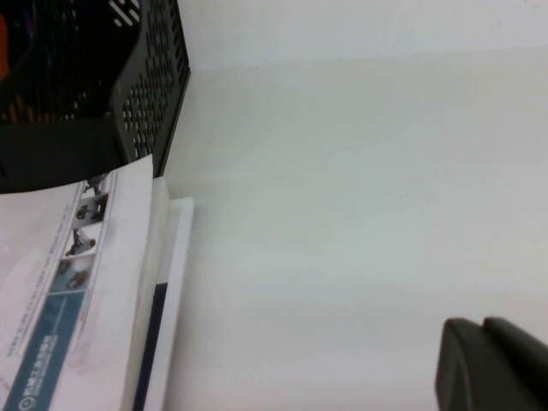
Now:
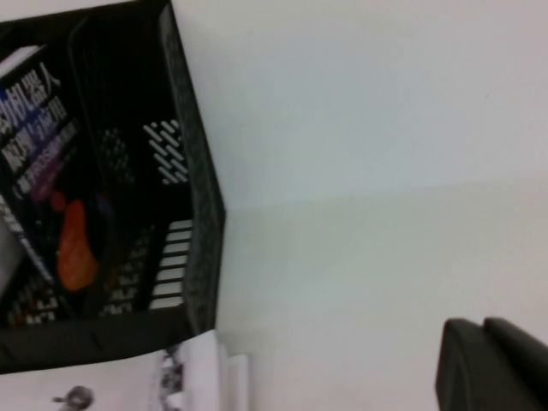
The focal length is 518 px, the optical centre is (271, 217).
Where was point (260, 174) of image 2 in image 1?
[234, 24]
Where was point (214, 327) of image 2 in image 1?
[158, 177]
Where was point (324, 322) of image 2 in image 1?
[293, 179]
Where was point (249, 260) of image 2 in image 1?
[211, 117]
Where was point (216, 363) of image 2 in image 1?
[150, 194]
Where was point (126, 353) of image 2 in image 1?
[37, 180]
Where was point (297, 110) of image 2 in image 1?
out of view
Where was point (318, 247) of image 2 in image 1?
[294, 110]
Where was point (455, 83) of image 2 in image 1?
out of view
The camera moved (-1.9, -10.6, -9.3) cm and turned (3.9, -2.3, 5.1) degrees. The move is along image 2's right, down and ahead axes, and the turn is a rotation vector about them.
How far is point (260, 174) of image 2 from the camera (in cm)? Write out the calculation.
In image 1: (234, 24)
Lens distortion: small
Without the rotation = (234, 24) rotated by (-3.9, 2.3, -5.1) degrees = (240, 67)
Parallax in y = 67 − 174 = -107 px
Pixels from centre = 67 − 217 = -150 px
Depth = (focal length × move down − pixels from centre × move ahead) ÷ parallax = (518 × (-10.6) − (-150) × (-9.3)) ÷ (-107) = (-5490.8 − 1395) ÷ (-107) = -6885.8 ÷ (-107) = 64.4 cm
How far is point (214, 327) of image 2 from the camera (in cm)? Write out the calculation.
In image 1: (158, 177)
Lens distortion: small
Without the rotation = (158, 177) rotated by (-3.9, 2.3, -5.1) degrees = (178, 222)
Parallax in y = 222 − 327 = -105 px
Pixels from centre = 222 − 217 = 5 px
Depth = (focal length × move down − pixels from centre × move ahead) ÷ parallax = (518 × (-10.6) − 5 × (-9.3)) ÷ (-105) = (-5490.8 − (-46.5)) ÷ (-105) = -5444.3 ÷ (-105) = 51.9 cm
